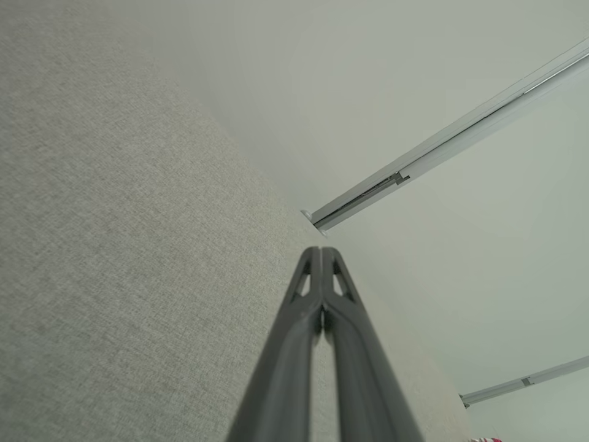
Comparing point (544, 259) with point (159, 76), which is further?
point (544, 259)

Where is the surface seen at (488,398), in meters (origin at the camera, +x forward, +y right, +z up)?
(1.071, 0.773, -0.709)

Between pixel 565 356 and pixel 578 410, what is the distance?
1.227 feet

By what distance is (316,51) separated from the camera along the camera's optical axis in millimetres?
605

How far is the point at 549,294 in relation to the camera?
0.820 meters

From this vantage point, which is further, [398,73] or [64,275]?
[398,73]

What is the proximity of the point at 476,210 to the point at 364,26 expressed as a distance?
19.80 inches

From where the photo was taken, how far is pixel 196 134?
1.070ft

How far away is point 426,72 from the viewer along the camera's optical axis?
1.948ft

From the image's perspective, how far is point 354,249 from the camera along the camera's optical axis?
0.834 m

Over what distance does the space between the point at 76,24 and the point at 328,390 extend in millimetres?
387

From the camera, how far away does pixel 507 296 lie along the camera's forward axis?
33.23 inches

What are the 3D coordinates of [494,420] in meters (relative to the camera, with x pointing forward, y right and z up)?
(1.144, 0.862, -0.863)

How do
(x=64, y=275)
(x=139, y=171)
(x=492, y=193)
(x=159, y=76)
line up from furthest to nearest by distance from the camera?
(x=492, y=193) > (x=159, y=76) > (x=139, y=171) > (x=64, y=275)

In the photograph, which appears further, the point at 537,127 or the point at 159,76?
the point at 537,127

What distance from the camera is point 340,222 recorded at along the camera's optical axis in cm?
79.8

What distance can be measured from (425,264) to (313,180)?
407 mm

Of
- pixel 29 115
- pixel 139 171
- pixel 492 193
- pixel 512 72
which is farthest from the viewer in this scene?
pixel 492 193

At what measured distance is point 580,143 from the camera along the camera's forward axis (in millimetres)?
608

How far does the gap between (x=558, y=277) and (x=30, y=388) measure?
111.3 cm

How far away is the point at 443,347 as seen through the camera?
38.91 inches

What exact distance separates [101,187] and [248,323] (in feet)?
0.430

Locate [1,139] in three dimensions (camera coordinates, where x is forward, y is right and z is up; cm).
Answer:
(16.8, -15.3, 4.2)
